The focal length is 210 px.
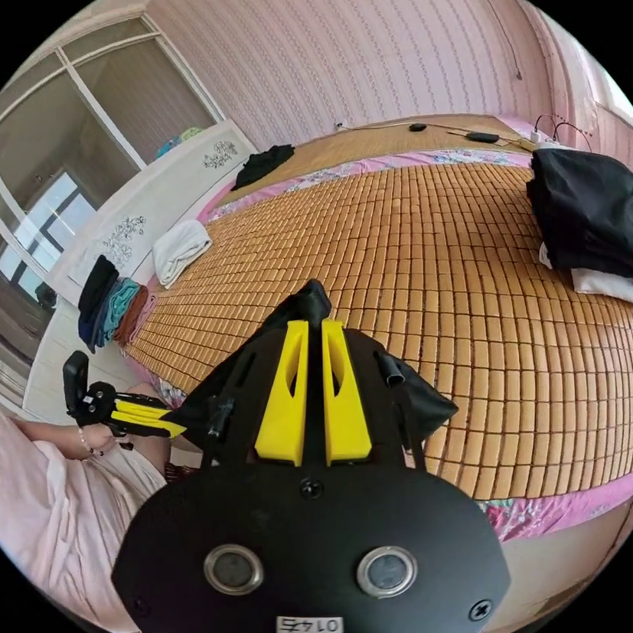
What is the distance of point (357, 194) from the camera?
1.843 feet

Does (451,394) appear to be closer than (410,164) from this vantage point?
Yes

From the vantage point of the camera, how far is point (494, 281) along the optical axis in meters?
0.268

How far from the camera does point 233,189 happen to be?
4.043 feet

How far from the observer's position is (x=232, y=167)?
133.8 cm

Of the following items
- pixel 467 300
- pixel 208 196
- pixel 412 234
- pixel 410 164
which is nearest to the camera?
pixel 467 300

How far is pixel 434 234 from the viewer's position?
37.0 cm

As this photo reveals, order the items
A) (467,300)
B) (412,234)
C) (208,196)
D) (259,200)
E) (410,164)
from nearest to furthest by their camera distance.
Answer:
(467,300), (412,234), (410,164), (259,200), (208,196)

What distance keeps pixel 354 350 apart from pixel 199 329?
1.628ft

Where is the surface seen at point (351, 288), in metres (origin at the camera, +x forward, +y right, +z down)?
(0.369, 0.061, -0.049)

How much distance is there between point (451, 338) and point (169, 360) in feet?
1.962

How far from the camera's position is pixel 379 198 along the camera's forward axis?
506 millimetres

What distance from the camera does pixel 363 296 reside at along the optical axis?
13.65 inches

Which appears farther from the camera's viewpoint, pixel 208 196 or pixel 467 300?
pixel 208 196

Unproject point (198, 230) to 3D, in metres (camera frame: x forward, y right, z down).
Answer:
(0.801, -0.502, -0.372)

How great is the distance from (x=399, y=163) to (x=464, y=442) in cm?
79.8

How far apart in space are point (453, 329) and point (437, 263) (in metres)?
0.132

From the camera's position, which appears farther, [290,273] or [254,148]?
[254,148]

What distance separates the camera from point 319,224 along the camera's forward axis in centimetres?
53.9

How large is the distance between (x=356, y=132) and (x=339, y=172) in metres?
0.734

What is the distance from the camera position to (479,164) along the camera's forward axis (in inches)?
17.80

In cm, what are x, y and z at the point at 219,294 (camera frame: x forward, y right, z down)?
(53.7, -25.8, -6.0)

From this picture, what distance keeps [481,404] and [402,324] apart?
150mm
